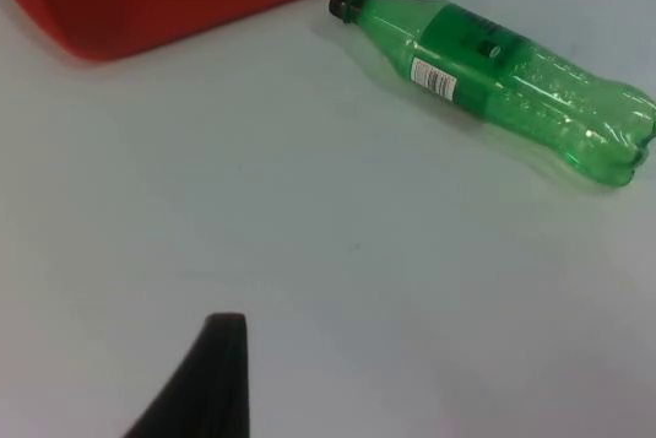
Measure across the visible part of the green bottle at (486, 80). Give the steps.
True span ≈ 5.8 cm
Endpoints: (471, 111), (511, 32)
Span in pixels = √((511 - 471)² + (111 - 32)²) = 89 px
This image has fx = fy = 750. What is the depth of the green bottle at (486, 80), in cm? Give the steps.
Distance from the camera = focal length × true span / span in pixels = 750 × 5.8 / 89 = 48.9 cm
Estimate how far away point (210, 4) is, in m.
0.607
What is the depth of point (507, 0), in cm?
61.0
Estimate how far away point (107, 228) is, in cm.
47.5
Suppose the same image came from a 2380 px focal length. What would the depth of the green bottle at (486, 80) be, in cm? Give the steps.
Distance from the camera = focal length × true span / span in pixels = 2380 × 5.8 / 89 = 155.1 cm
